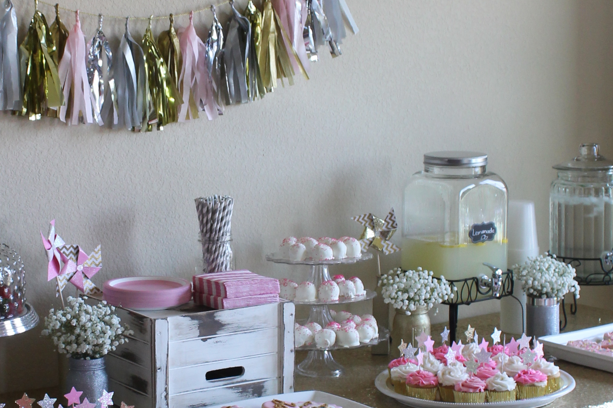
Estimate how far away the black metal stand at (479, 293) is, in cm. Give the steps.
Edges: (448, 327), (513, 275)
Real size ≈ 17.4 cm
Size in the image = sqrt((513 - 448)^2 + (327 - 275)^2) = 83 px
Focal length ≈ 1140 px
Depth = focal length * real size / size in the image = 1140 * 17.4 / 83 = 239.0 cm
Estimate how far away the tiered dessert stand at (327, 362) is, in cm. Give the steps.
Edges: (317, 252), (317, 378)
Real size ≈ 25.3 cm
Size in the image = 378 - 252 = 126 px
Depth = focal length * real size / size in the image = 1140 * 25.3 / 126 = 228.9 cm
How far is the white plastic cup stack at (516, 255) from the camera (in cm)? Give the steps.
Edges: (525, 200), (515, 335)
Real size ≈ 29.9 cm
Size in the image = sqrt((525 - 515)^2 + (335 - 200)^2) = 135 px
Depth = focal length * real size / size in the image = 1140 * 29.9 / 135 = 252.5 cm
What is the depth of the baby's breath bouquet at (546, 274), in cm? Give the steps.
Edges: (514, 276), (575, 276)
Real size ≈ 12.9 cm
Size in the image = 575 - 514 = 61 px
Depth = focal length * real size / size in the image = 1140 * 12.9 / 61 = 241.1 cm
